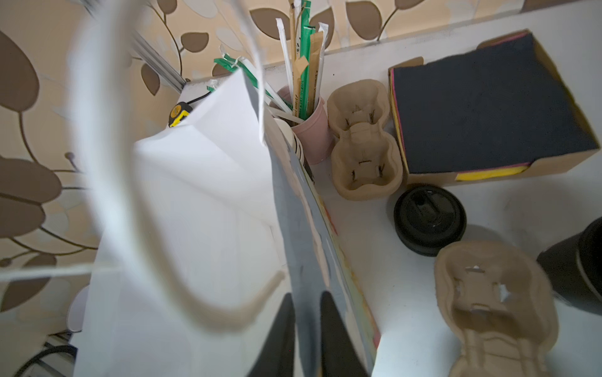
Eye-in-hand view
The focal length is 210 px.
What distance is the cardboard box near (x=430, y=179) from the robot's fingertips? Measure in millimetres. 291 millimeters.
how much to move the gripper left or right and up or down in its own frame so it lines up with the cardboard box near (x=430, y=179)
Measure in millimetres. 184 millimeters to the right and 43 millimeters down.
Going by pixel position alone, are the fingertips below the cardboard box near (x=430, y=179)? Yes.
